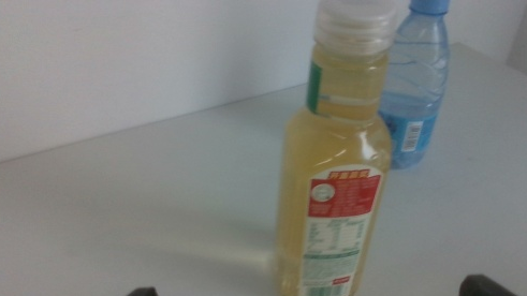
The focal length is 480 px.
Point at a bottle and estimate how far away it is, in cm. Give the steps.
Position in the image: (336, 145)
Edge pixels: (283, 148), (389, 156)
Span in pixels = √((389 − 283)² + (156 − 148)²) = 106 px
Physical span ≈ 6.1 cm
Distance from the camera = focal length × physical span / span in pixels = 480 × 6.1 / 106 = 27.6 cm
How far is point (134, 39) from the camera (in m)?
0.460
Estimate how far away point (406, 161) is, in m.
0.482
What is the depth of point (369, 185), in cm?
27.3
